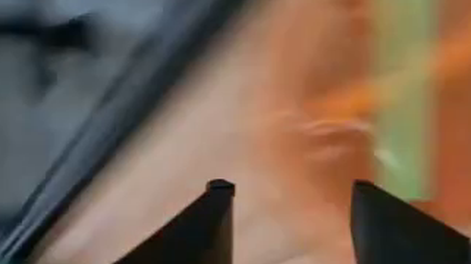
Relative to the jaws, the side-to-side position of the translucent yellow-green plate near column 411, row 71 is 5.6 cm to the right.
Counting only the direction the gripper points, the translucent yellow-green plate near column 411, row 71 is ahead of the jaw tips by 9.9 cm.
